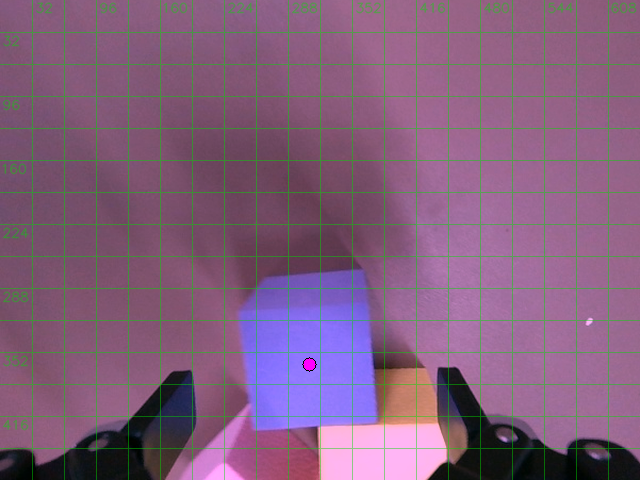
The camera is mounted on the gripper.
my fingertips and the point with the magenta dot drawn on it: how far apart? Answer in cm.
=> 2.2
